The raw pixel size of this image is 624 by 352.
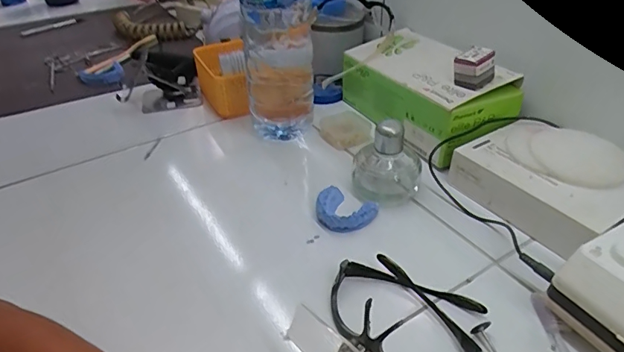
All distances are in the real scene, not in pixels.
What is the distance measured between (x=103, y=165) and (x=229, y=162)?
0.567 ft

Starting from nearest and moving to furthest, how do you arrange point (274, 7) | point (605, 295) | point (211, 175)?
point (605, 295)
point (274, 7)
point (211, 175)

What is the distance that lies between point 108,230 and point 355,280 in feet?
1.44

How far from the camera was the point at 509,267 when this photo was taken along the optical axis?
16.71 inches

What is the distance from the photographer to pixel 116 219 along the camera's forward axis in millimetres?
674

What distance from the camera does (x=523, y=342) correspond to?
0.36 meters

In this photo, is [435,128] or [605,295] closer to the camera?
[605,295]

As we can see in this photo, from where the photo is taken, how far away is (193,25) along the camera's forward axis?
981mm

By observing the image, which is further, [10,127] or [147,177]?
[10,127]

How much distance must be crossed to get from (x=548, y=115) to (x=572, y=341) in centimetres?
28.2

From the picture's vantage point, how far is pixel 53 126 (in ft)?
2.47

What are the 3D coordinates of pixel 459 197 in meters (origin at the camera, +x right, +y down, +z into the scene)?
(0.157, 0.022, 0.487)

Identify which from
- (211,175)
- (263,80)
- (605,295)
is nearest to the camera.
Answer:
(605,295)

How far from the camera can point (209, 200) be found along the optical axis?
72.5cm

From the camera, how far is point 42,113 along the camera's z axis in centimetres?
71.6

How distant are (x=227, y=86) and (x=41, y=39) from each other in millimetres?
674

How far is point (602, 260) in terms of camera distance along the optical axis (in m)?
0.34

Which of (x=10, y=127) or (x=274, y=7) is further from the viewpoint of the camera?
(x=10, y=127)

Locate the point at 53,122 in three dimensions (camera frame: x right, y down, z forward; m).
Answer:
(-0.418, -0.086, 0.743)

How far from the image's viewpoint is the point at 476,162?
1.598 feet

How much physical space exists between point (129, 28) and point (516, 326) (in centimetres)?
91.5

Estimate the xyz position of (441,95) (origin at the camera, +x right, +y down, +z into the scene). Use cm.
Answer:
(14.9, -9.3, 52.6)

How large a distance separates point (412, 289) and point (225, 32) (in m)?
0.70
